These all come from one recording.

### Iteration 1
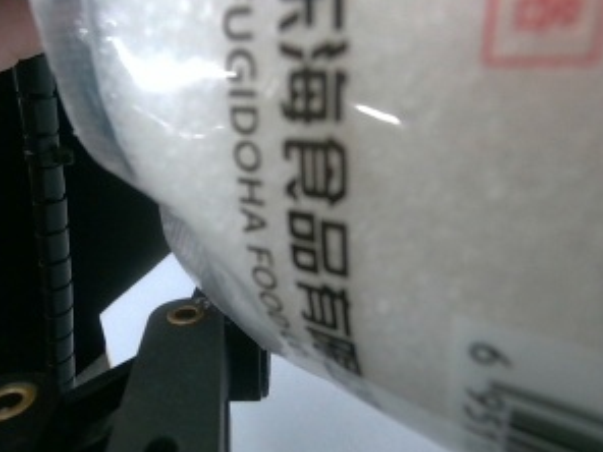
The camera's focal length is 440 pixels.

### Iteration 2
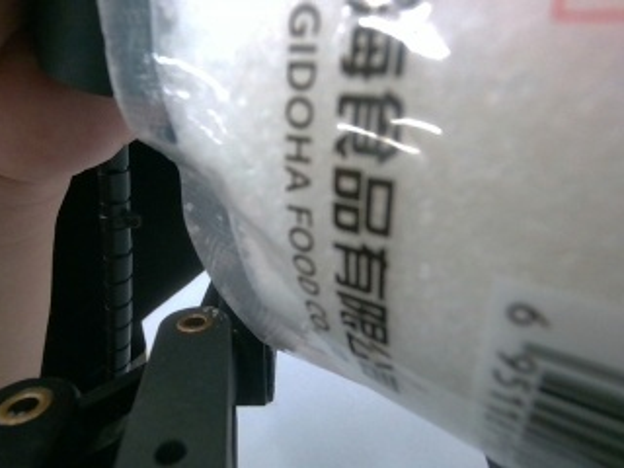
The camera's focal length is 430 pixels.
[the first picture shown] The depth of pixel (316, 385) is 25.4 centimetres.
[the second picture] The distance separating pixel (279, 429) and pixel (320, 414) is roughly 3.0 centimetres.
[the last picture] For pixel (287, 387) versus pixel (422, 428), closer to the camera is pixel (422, 428).
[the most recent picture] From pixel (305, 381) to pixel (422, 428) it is 8.5 centimetres.
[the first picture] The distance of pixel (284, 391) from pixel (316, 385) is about 2.1 centimetres.
